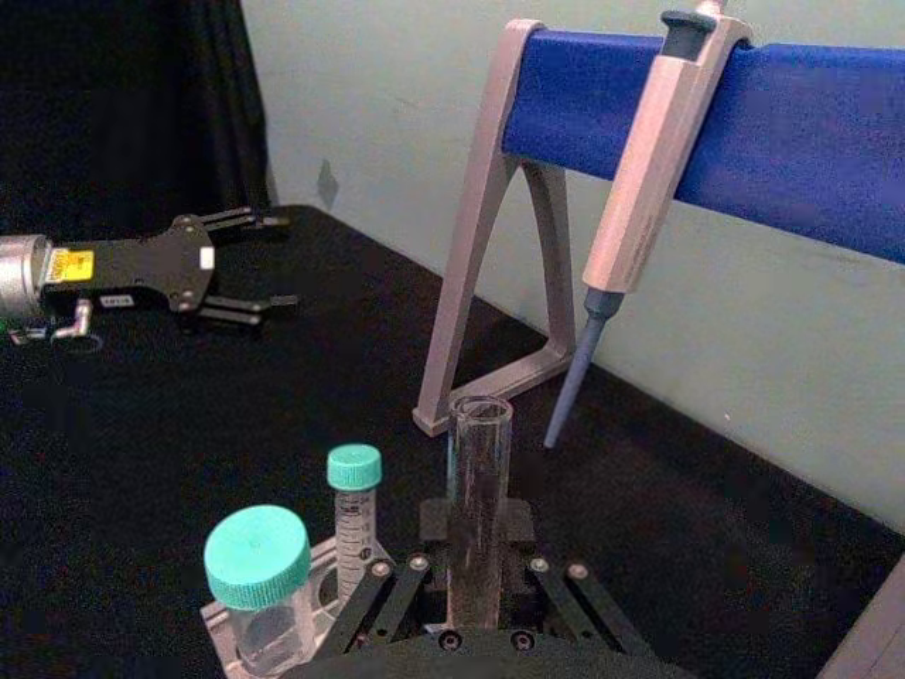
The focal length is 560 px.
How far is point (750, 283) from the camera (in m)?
0.372
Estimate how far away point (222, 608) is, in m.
0.218
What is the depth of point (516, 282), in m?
0.559
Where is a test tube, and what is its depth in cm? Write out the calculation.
Position in the image: (470, 495)
Opposite edges: (449, 511), (503, 513)
Apparent span = sqrt((503 - 449)^2 + (513 - 511)^2) = 54 px
Physical span ≈ 1.4 cm
Distance = focal length * physical span / apparent span = 560 * 1.4 / 54 = 14.5 cm
